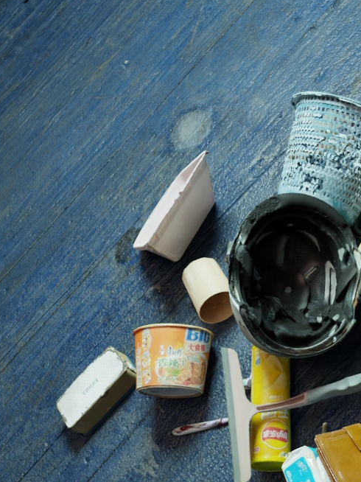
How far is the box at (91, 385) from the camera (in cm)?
134.8
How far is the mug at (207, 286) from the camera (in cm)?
131.7
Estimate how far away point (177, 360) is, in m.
1.19
